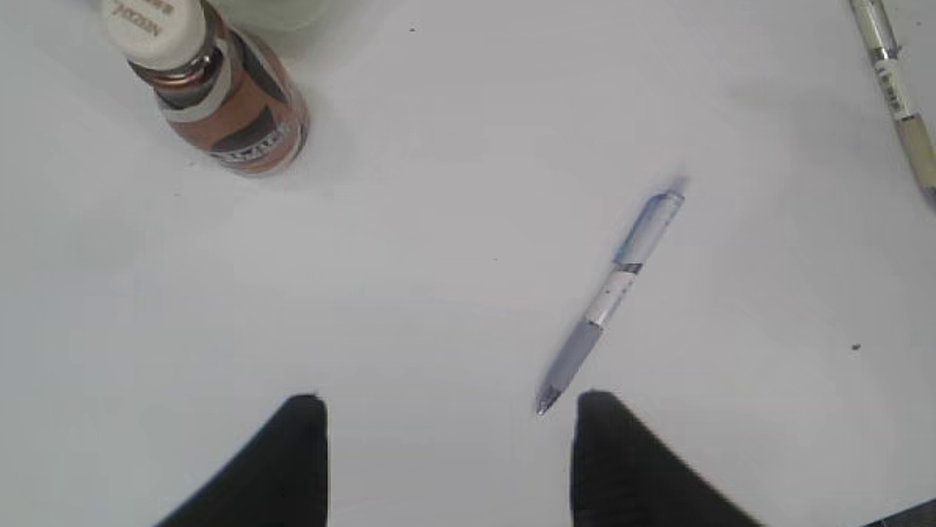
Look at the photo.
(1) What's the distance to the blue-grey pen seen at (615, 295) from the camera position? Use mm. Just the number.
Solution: 407
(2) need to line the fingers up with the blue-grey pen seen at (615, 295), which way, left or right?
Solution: right
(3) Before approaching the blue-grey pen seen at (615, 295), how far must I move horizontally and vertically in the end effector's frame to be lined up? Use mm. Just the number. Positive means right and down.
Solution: [90, 98]
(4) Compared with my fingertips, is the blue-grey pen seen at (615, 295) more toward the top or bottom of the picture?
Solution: top
